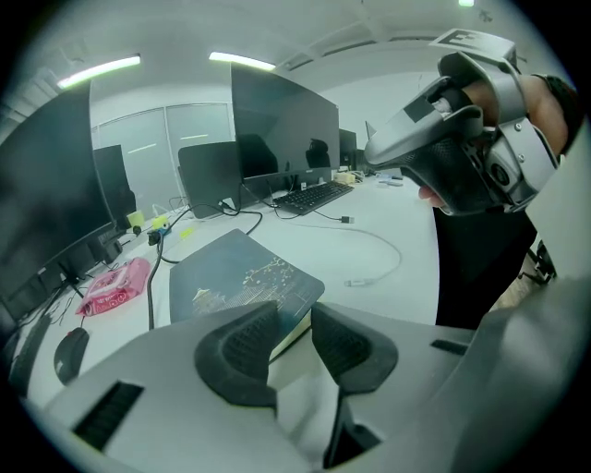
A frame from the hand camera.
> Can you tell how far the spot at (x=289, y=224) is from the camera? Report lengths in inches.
13.6 inches
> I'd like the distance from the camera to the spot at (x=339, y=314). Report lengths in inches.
3.2 inches
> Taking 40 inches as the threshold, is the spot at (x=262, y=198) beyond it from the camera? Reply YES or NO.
NO
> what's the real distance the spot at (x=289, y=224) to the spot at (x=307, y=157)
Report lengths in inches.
14.3 inches
